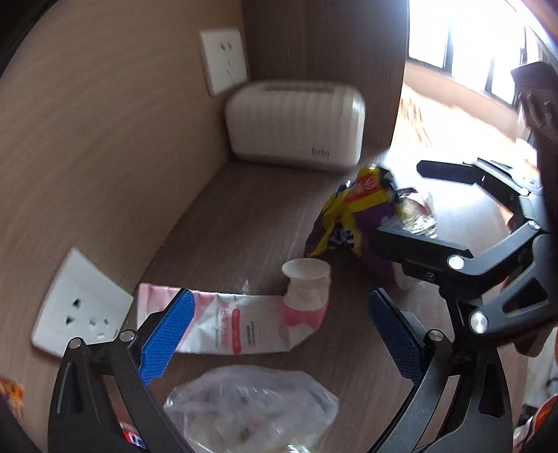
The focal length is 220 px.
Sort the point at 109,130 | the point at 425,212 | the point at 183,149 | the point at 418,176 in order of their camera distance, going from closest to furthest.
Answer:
the point at 109,130
the point at 425,212
the point at 183,149
the point at 418,176

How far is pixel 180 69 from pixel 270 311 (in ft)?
0.785

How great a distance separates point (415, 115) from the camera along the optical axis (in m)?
1.029

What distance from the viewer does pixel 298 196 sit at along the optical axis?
0.233m

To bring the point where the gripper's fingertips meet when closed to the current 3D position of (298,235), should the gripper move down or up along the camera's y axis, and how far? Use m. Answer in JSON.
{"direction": "up", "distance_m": 0.032}

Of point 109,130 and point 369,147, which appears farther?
point 369,147

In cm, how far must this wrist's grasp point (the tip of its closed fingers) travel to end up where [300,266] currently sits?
2.0

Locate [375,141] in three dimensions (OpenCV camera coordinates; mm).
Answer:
(152, -144, 293)

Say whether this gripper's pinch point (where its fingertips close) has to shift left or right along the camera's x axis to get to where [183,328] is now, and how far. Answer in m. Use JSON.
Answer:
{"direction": "left", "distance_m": 0.048}

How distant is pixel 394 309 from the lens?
8.3 centimetres

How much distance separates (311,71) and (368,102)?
9.3 cm

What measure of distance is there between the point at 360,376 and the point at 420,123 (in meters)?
1.413

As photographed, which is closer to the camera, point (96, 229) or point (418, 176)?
point (96, 229)

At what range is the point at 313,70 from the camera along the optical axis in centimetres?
23.9

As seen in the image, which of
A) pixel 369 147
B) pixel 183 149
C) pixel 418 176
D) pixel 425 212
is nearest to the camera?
pixel 425 212

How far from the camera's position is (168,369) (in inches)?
5.02

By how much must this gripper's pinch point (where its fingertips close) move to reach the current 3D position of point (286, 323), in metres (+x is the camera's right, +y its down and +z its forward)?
(0.004, 0.025, 0.002)

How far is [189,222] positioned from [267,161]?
0.412 feet

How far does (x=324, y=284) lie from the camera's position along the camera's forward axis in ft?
0.429

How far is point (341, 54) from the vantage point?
20.6 centimetres

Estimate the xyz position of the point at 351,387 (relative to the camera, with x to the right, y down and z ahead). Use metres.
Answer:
(0.050, 0.107, 0.115)

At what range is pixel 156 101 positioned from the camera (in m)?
0.141

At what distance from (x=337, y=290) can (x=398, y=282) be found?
0.049 meters

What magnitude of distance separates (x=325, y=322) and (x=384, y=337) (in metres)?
0.067

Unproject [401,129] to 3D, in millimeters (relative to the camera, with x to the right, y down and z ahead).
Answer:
(633, -539, 896)

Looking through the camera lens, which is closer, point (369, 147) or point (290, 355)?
point (290, 355)

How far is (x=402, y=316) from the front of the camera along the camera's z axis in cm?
7.7
